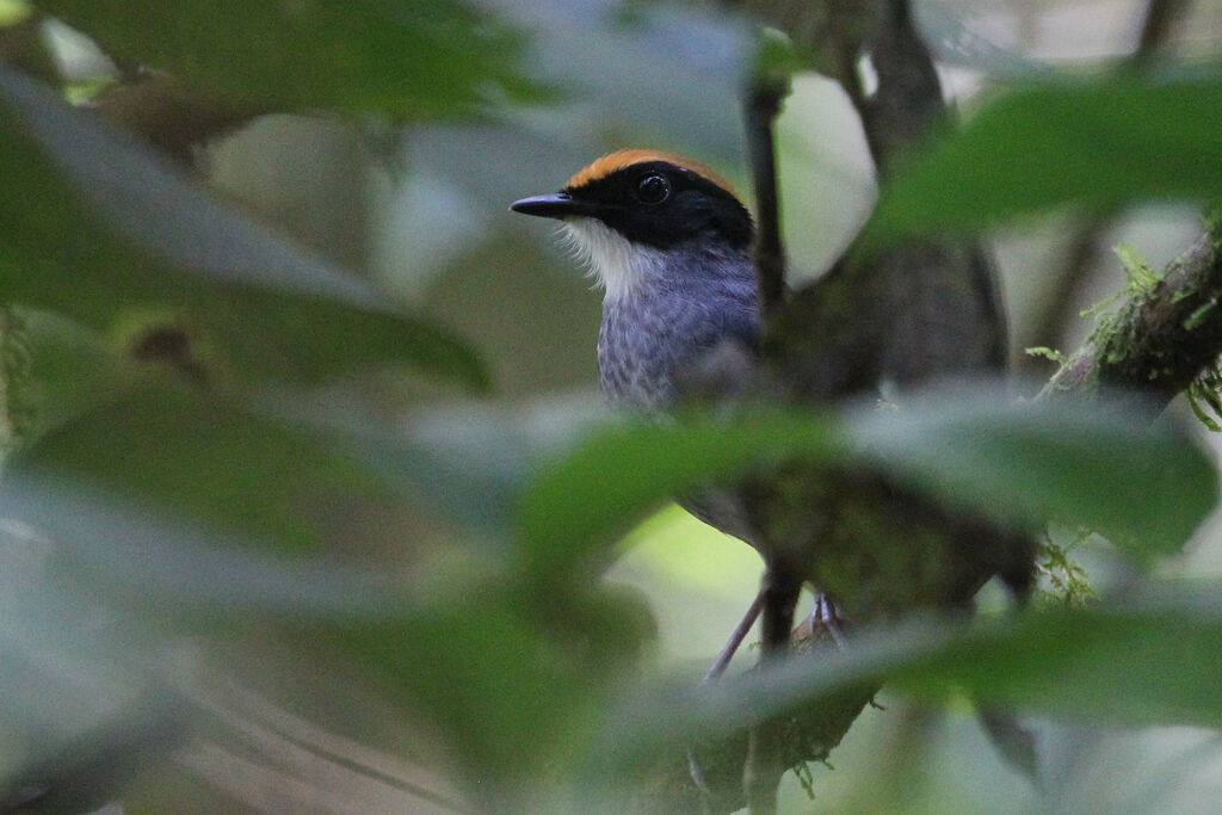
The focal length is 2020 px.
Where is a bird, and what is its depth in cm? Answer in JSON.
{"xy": [785, 358], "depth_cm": 28.5}
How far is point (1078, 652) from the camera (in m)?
0.23
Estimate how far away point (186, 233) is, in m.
0.28
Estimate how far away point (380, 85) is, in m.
0.31
